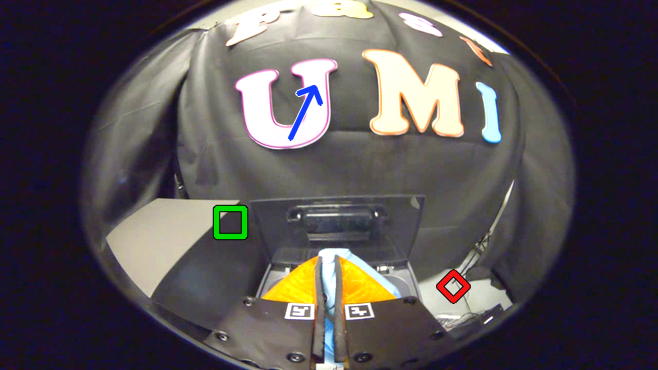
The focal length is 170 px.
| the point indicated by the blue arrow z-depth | 35.8 cm |
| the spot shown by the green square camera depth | 27.3 cm |
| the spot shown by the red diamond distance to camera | 60.7 cm |
